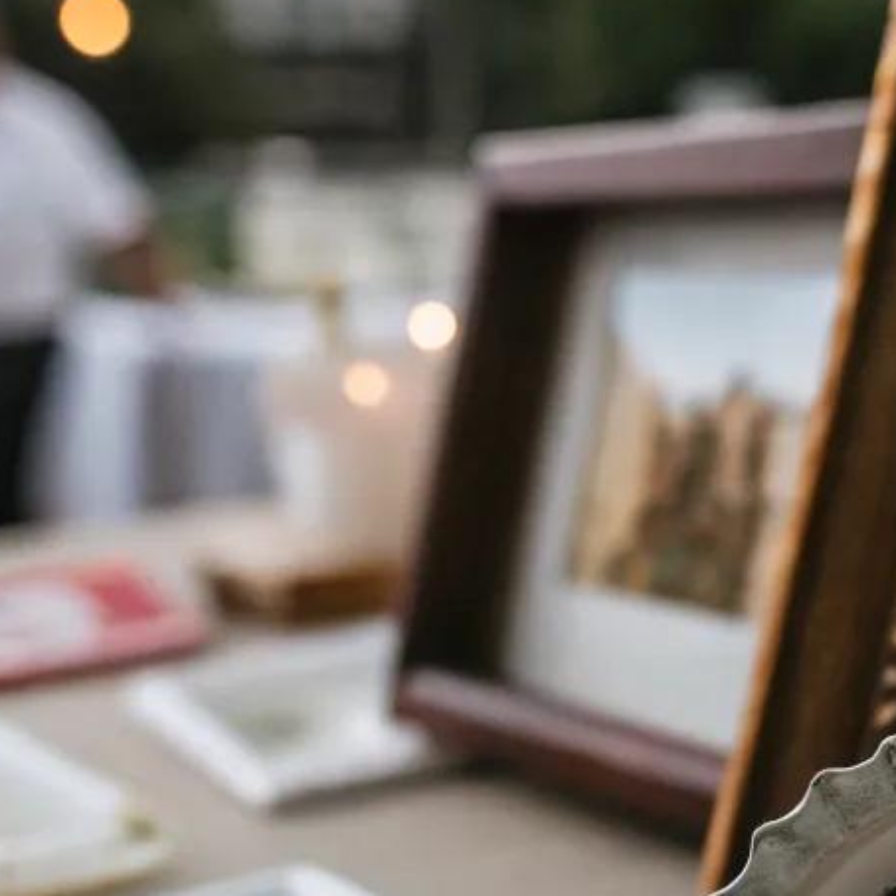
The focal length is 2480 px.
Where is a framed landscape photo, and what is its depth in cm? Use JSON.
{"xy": [627, 448], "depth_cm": 83.1}
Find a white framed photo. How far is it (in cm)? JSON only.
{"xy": [287, 715], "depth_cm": 95.8}
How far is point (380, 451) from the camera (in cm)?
115.5
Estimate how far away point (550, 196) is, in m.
0.845
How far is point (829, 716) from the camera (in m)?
0.632
